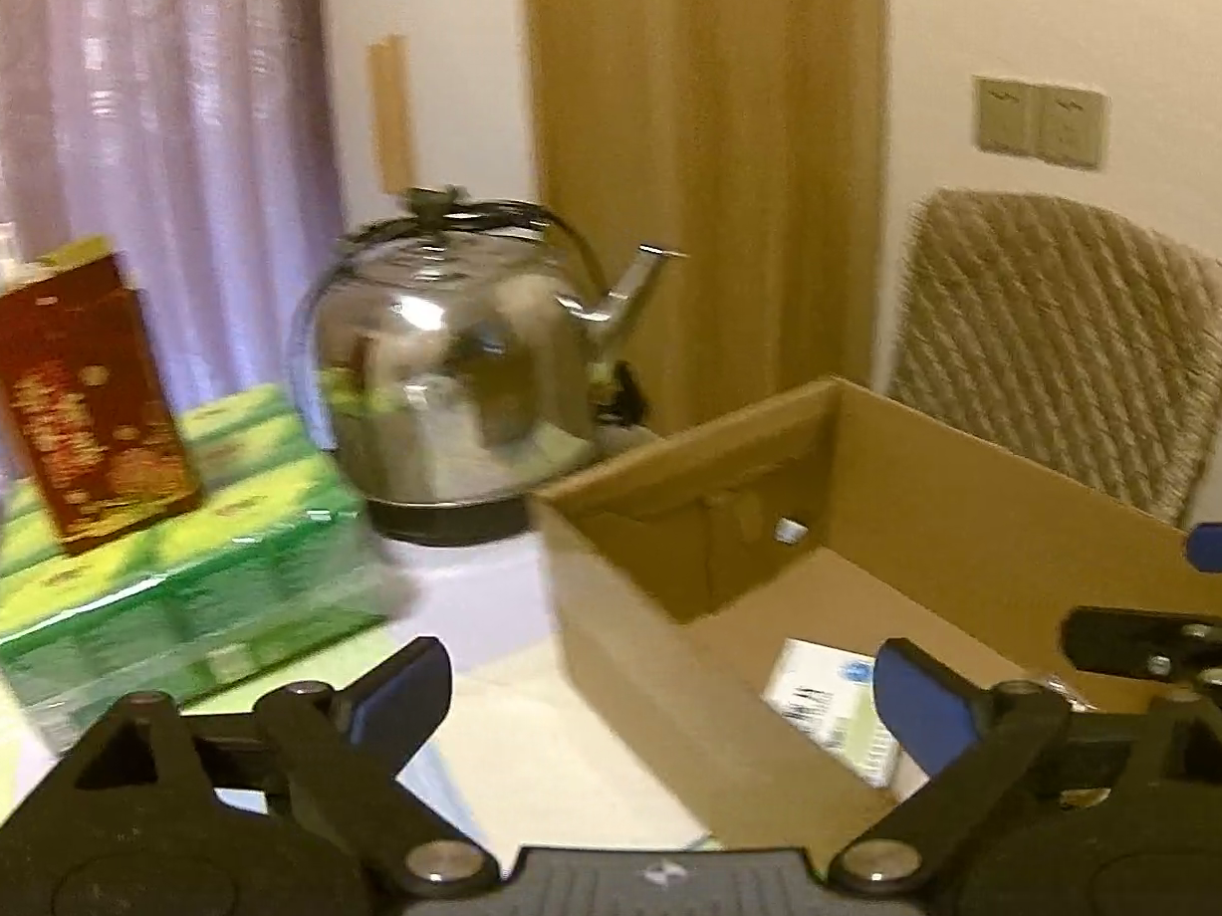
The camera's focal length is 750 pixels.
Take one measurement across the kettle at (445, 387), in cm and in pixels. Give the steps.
Actual span ≈ 26.4 cm
Endpoints: (388, 534), (518, 202)
Span in the image = √((518 − 388)² + (534 − 202)²) = 357 px
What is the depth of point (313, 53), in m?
1.07
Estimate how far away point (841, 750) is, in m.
0.33
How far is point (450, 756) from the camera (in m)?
0.36
